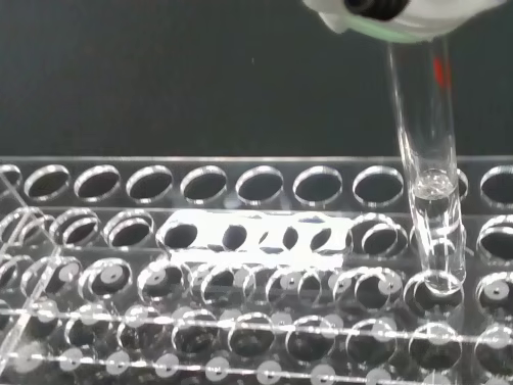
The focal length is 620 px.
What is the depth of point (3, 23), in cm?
49.7
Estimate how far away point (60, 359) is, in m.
0.261
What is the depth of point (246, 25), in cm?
44.5
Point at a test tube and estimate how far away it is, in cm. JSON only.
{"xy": [423, 127], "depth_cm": 19.0}
